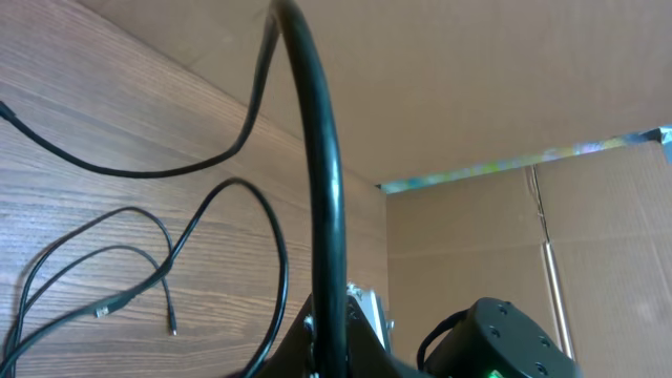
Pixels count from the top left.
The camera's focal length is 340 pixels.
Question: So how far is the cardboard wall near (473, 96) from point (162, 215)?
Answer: around 59.7 cm

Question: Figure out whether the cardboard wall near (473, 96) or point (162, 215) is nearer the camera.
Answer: point (162, 215)

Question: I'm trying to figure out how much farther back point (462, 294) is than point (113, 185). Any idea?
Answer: around 44.4 cm

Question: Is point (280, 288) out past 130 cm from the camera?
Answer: nope

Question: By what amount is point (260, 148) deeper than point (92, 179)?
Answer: around 26.9 cm

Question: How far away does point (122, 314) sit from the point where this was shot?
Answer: around 45.0 cm

